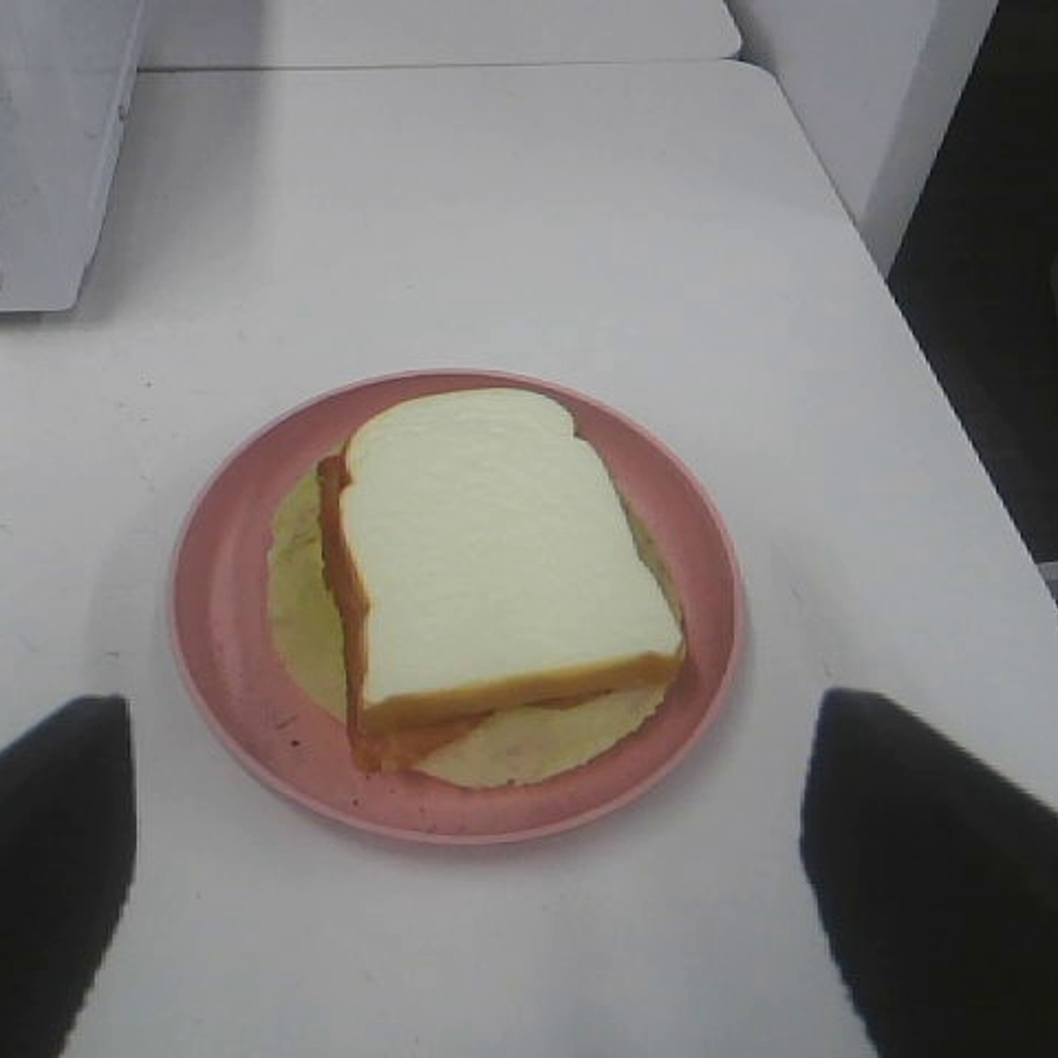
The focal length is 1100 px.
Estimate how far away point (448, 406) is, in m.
0.422
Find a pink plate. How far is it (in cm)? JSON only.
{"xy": [278, 732], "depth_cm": 38.0}
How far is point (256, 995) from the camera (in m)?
0.331
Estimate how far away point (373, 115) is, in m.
0.653
